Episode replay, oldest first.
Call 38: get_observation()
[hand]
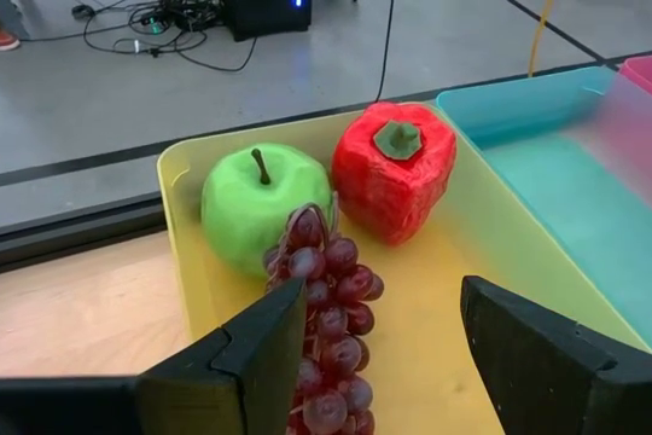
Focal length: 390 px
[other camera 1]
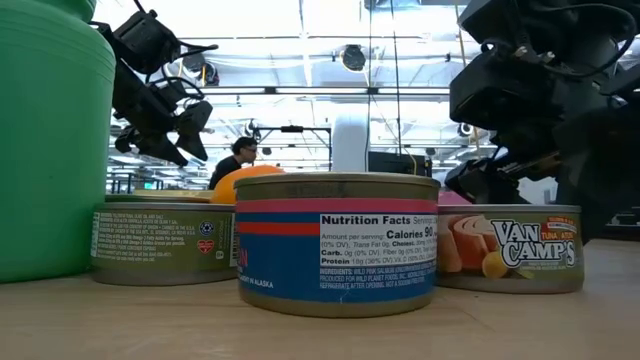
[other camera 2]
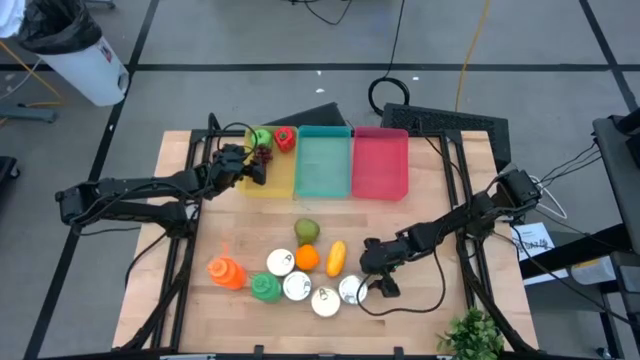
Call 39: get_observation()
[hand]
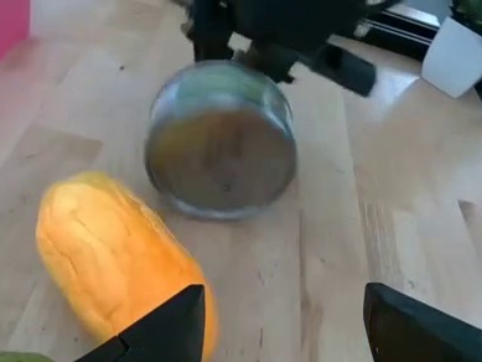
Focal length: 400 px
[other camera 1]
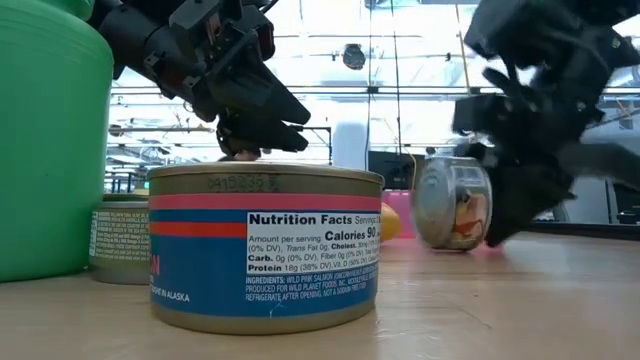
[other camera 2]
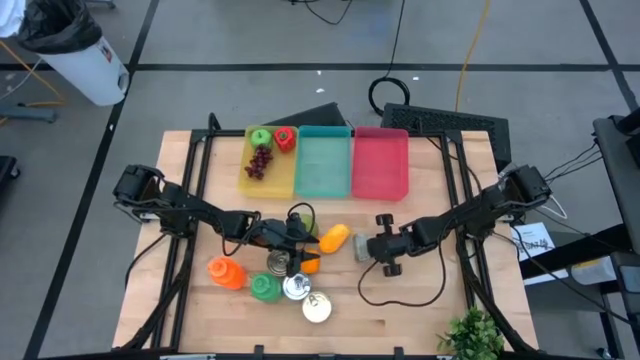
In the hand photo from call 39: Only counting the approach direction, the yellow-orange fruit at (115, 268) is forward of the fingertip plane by 5 cm.
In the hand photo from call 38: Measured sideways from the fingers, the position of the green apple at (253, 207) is 6 cm to the left.
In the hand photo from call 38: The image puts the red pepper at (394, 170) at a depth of 22 cm.
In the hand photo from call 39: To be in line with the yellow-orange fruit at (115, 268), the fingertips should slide 6 cm to the left.
